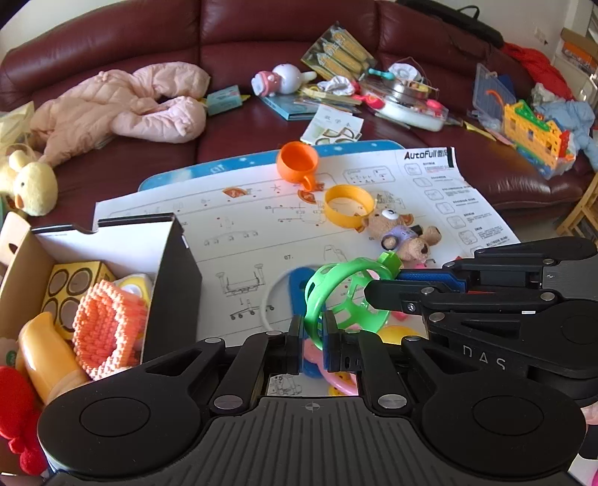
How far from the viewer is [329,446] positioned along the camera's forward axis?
0.046 m

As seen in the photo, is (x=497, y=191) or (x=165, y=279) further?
(x=497, y=191)

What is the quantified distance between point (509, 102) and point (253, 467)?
67.73 inches

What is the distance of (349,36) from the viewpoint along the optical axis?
2.661 ft

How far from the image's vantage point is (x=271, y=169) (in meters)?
0.474

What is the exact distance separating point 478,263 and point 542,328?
7.4 centimetres

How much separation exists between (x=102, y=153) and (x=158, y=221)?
19.90 inches

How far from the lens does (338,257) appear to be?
1.267 ft

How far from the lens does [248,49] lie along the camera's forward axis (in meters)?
0.766

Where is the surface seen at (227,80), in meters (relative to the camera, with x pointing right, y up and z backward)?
(-0.278, 0.580, -0.778)

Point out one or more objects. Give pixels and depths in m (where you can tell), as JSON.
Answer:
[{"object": "yellow bottle", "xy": [45, 359]}, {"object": "instruction sheet", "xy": [262, 224], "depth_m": 0.403}]

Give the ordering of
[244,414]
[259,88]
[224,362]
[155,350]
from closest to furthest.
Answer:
[244,414] < [224,362] < [155,350] < [259,88]

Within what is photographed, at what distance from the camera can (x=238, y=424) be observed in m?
0.051

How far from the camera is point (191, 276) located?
0.282 meters

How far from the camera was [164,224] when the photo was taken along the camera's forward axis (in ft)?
0.766

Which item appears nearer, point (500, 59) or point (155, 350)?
point (155, 350)

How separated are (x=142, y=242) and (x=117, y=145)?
49.2 centimetres

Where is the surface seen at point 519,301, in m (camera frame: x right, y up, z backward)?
(0.086, -0.019, -0.090)
